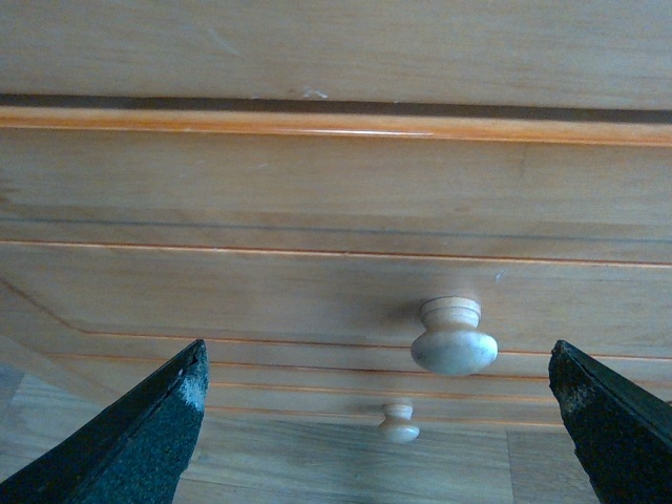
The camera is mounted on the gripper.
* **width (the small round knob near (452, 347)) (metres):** 0.019
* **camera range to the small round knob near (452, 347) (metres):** 0.115
